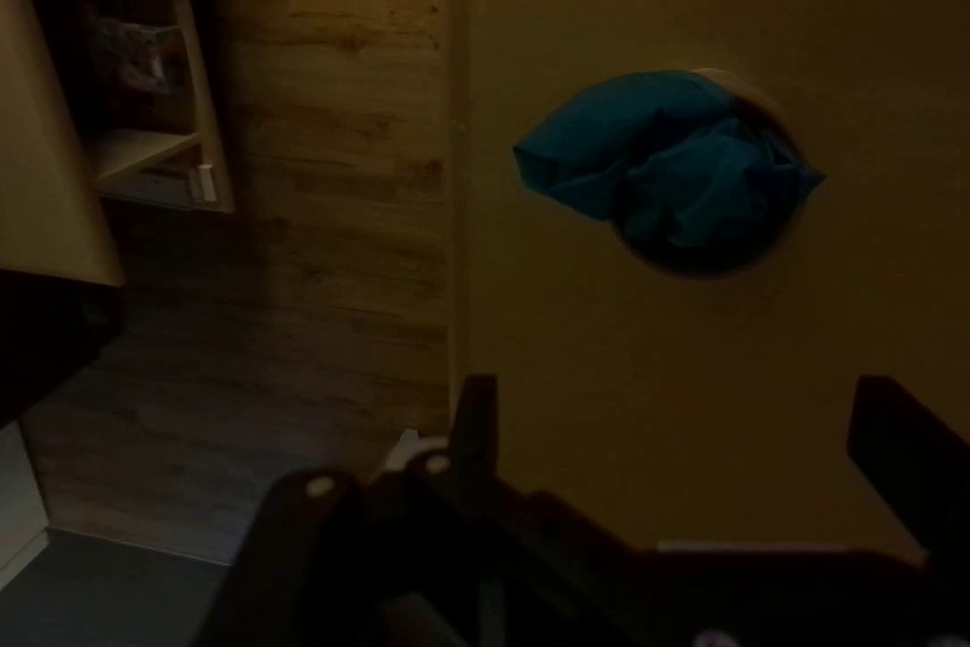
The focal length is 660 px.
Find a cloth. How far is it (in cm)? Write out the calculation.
Pixel: (679, 162)
Edges: (567, 102), (781, 229)
Span in pixels = sqrt((781 - 567)^2 + (229 - 102)^2) = 249 px
Physical span: about 12.9 cm
Depth = focal length * physical span / span in pixels = 660 * 12.9 / 249 = 34.2 cm
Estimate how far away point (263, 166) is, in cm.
139.4
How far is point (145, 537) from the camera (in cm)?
220.3
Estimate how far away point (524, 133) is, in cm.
47.4
